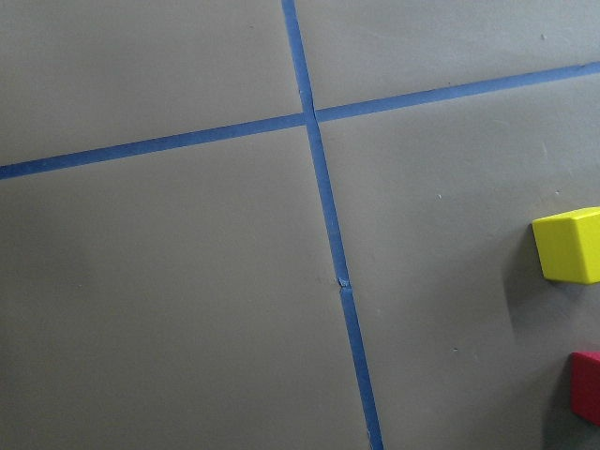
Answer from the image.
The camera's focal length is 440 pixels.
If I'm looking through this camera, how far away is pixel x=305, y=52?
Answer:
The distance between the lens and pixel x=305, y=52 is 345mm.
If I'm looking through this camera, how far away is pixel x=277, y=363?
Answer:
The distance between the lens and pixel x=277, y=363 is 335mm.
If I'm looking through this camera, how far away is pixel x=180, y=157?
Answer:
The distance between the lens and pixel x=180, y=157 is 334mm.
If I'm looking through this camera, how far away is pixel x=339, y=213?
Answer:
The distance between the lens and pixel x=339, y=213 is 343mm.
